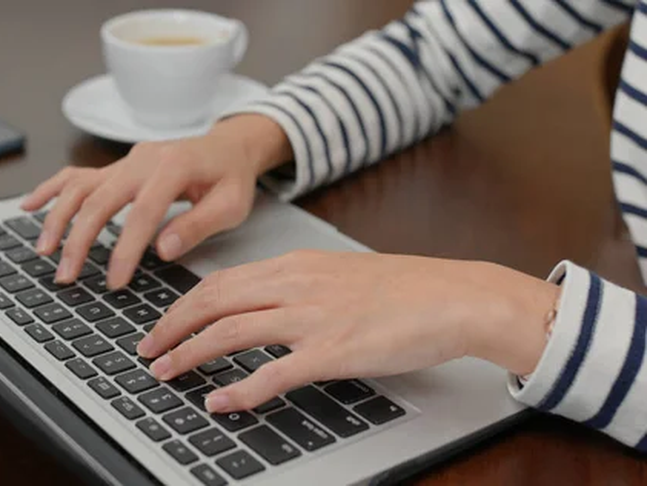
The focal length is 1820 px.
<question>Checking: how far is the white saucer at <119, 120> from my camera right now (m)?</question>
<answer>That's 1.248 m.</answer>
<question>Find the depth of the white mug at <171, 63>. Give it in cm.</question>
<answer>Its depth is about 121.9 cm.</answer>
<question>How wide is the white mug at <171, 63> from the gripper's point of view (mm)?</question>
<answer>Around 94 mm across.</answer>
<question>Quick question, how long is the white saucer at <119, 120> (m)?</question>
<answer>close to 0.141 m</answer>
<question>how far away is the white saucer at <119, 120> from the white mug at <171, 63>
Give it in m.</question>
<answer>Around 0.059 m, point to point.</answer>
